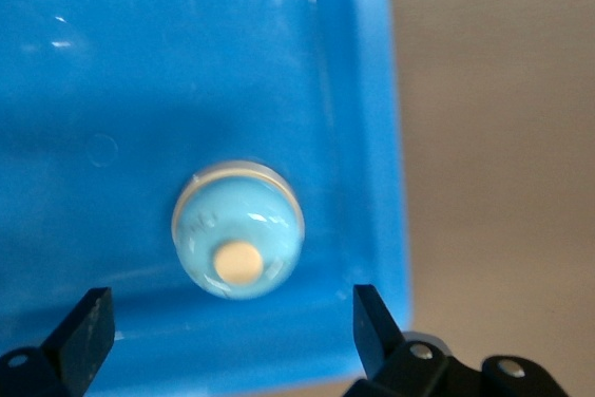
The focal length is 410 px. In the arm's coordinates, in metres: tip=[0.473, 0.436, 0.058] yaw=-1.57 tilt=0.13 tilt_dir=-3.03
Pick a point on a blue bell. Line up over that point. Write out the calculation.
Blue bell: at (237, 228)
Where the gripper would land: (234, 272)
Gap right in the picture ~ 0.001 m
Gap up in the picture ~ 0.019 m
Picture right, in the arm's axes = (cos(yaw), sin(yaw)) = (cos(-1.57), sin(-1.57)) = (0.001, -1.000)
Picture up, in the arm's axes = (-sin(yaw), cos(yaw)) = (1.000, 0.001)
Move = gap right * picture right + gap up * picture up = 0.001 * (0.001, -1.000) + 0.019 * (1.000, 0.001) = (0.019, -0.001) m
Goal = tip + move = (0.473, 0.436) + (0.019, -0.001) = (0.492, 0.435) m
Length of the move = sqrt(0.019**2 + (-0.001)**2) = 0.019 m
Lined up before moving (within 0.02 m)? 0.019 < 0.02, so yes
